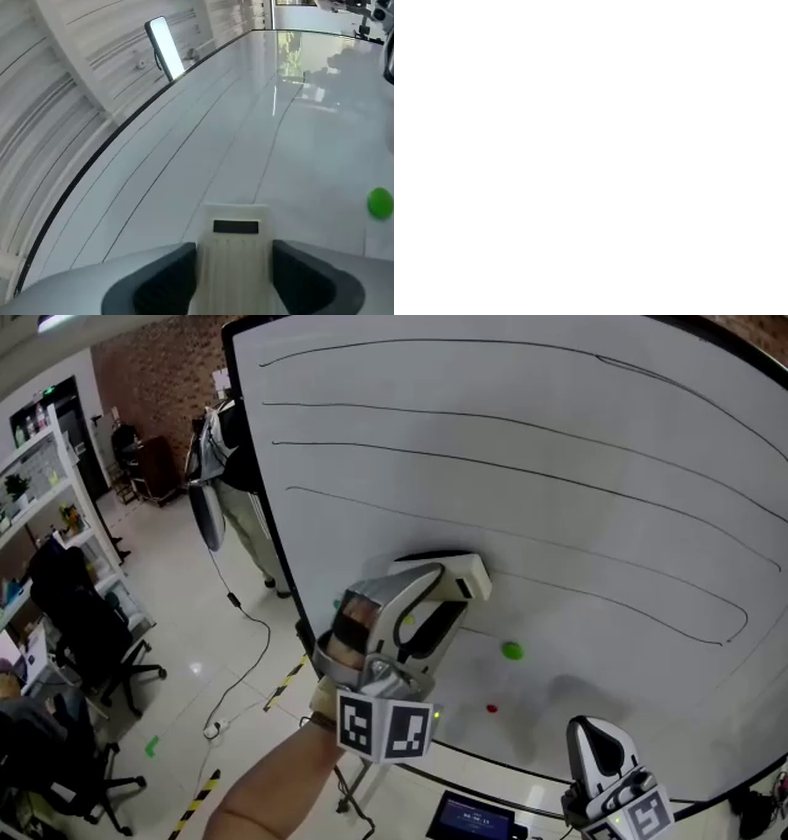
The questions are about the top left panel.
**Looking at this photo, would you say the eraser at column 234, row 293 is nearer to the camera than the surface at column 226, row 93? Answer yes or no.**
Yes.

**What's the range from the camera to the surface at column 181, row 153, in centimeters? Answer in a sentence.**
The z-distance from the camera to the surface at column 181, row 153 is 24.4 cm.

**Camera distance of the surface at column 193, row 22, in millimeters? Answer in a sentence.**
The camera sees the surface at column 193, row 22 at a depth of 1879 mm.

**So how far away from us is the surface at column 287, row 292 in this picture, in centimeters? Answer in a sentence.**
The camera sees the surface at column 287, row 292 at a depth of 6.4 cm.

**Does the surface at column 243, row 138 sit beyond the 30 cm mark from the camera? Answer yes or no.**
No.

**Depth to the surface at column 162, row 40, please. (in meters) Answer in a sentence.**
From where the picture was taken, the surface at column 162, row 40 is about 1.214 m away.

